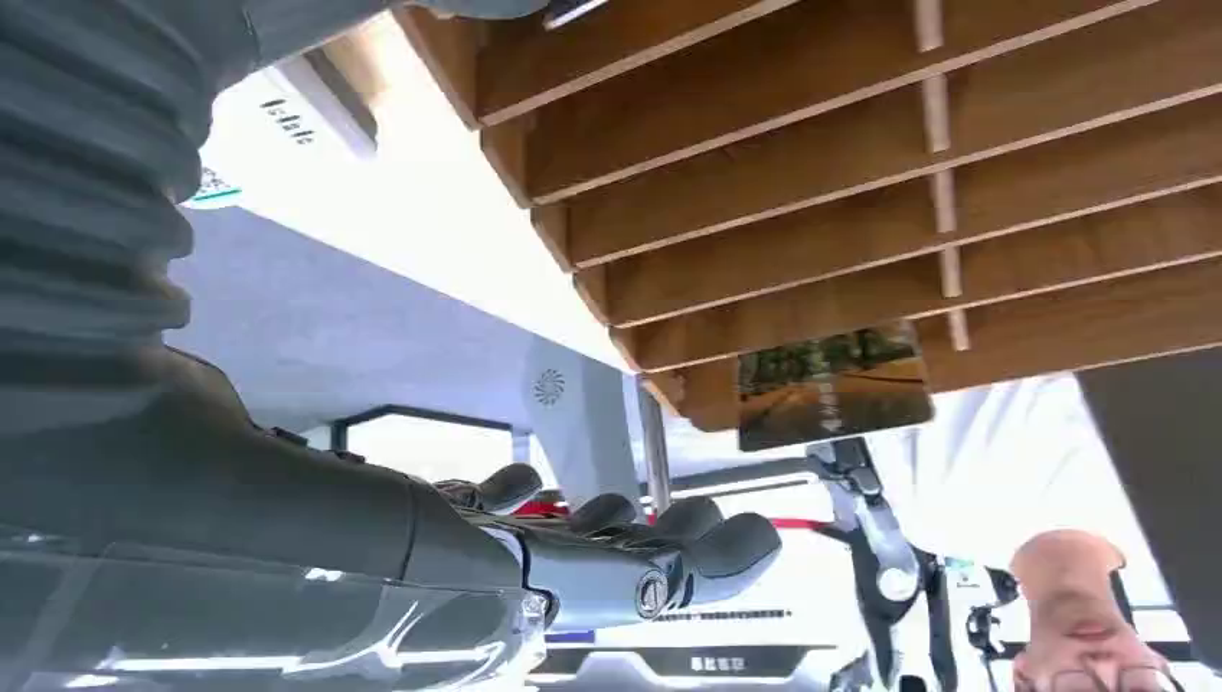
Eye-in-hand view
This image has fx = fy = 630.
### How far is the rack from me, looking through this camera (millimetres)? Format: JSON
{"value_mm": 176}

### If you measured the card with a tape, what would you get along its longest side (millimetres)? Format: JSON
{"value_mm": 54}

